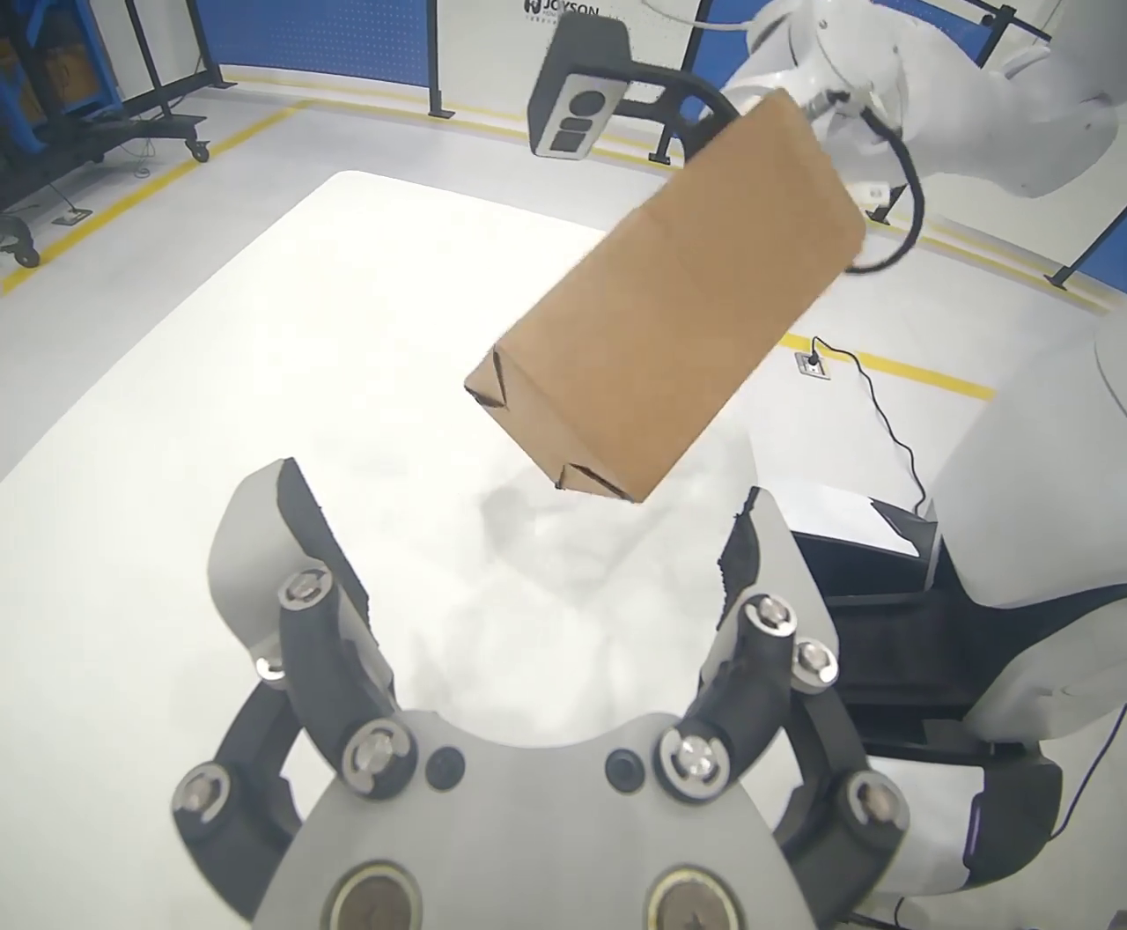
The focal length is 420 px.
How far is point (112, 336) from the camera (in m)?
1.177
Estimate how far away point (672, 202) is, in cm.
15.4
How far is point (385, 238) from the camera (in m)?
0.533
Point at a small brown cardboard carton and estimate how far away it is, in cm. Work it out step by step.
Pixel: (608, 379)
Endpoints: (613, 230), (750, 372)
Size in pixels = √((750 - 613)² + (372 - 230)²) = 197 px
Actual size ≈ 7.9 cm
Distance from the camera = focal length · actual size / size in pixels = 420 · 7.9 / 197 = 16.8 cm
